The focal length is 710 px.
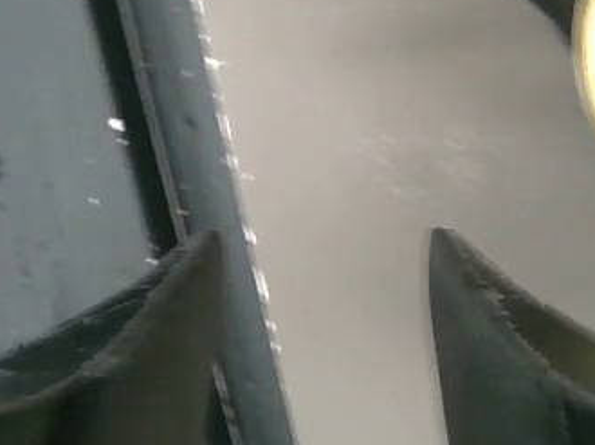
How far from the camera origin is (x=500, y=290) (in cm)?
10.8

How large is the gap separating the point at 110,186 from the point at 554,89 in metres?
0.157

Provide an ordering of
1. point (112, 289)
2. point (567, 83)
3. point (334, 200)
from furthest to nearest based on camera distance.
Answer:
point (112, 289) > point (334, 200) > point (567, 83)

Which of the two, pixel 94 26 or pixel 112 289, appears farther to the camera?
pixel 112 289

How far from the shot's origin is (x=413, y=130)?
20.7cm

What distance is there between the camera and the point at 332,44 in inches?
8.14

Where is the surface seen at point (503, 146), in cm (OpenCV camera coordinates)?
(5.9, -2.2, 19.8)

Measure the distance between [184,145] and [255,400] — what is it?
101mm

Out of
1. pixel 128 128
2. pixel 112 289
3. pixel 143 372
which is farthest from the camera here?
pixel 112 289

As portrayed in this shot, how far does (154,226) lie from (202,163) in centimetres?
3.0

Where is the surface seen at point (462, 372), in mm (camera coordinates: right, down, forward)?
(25, 22, 107)

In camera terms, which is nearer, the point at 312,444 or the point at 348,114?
the point at 348,114

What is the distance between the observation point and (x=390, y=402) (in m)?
0.248

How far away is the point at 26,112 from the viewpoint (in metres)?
0.260

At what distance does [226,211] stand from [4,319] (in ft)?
0.392

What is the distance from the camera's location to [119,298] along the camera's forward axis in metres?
0.108

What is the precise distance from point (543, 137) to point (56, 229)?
18.2 cm

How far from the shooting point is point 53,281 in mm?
287

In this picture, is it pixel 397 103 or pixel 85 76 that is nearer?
pixel 397 103

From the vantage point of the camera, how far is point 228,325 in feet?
0.881

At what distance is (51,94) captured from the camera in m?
0.253

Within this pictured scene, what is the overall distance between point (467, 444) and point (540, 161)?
113 millimetres

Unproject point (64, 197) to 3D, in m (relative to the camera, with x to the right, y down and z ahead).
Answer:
(-0.086, -0.010, 0.269)
